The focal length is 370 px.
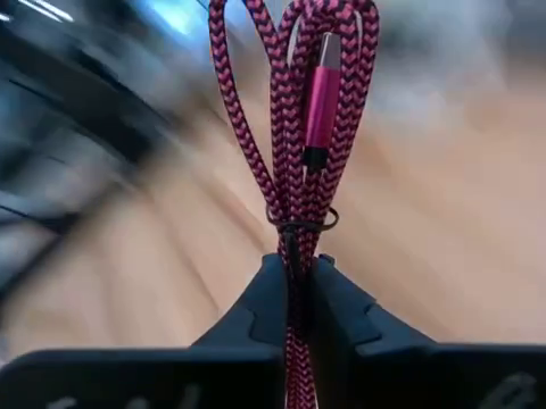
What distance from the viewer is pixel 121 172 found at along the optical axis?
2.012ft

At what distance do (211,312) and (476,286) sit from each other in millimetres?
250

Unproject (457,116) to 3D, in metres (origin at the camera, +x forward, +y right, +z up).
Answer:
(0.371, 0.184, 0.088)

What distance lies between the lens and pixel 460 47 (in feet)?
1.358

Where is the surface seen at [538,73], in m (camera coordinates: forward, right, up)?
(0.354, 0.251, 0.124)

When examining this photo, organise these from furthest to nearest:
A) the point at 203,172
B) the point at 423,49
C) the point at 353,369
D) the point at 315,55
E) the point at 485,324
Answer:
the point at 203,172, the point at 423,49, the point at 485,324, the point at 315,55, the point at 353,369

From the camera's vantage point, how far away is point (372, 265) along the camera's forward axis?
0.331 meters

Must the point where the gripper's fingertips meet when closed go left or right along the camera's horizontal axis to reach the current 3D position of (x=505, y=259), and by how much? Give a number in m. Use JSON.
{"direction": "right", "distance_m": 0.170}

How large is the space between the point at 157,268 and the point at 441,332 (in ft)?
1.088

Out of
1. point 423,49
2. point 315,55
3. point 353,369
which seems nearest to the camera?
point 353,369

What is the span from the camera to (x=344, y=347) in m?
0.067

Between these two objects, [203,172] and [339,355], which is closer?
[339,355]

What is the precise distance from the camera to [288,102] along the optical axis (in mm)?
91

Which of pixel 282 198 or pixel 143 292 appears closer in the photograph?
pixel 282 198

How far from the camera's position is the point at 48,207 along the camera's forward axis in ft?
1.956

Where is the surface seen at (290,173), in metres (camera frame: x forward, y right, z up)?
(0.094, 0.004, 0.008)

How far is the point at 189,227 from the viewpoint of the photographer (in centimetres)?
47.6

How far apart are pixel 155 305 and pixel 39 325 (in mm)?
228

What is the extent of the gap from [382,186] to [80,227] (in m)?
0.501

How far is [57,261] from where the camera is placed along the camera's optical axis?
1.934ft

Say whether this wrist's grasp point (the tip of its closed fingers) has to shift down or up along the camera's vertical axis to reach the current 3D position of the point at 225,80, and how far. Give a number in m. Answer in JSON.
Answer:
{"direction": "up", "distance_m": 0.054}

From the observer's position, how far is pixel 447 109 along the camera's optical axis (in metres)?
0.380

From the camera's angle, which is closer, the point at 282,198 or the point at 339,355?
the point at 339,355

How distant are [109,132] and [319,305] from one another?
0.575m

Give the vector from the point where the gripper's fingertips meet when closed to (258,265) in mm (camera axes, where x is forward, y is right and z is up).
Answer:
(282, -22, -46)

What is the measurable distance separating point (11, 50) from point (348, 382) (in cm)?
61.0

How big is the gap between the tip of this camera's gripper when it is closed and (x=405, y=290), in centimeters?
22.8
